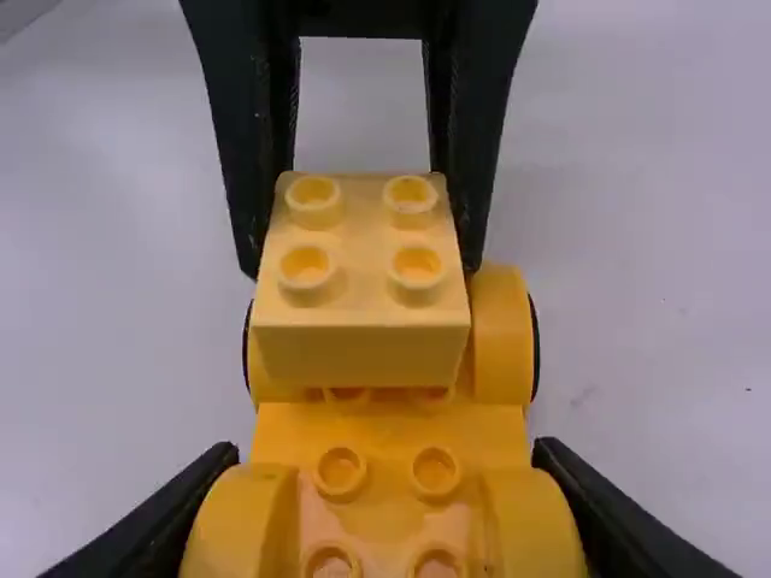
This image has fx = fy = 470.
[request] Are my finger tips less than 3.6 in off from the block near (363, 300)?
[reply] Yes
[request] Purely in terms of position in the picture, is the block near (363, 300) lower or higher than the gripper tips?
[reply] Higher
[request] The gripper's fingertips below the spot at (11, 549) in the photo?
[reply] No
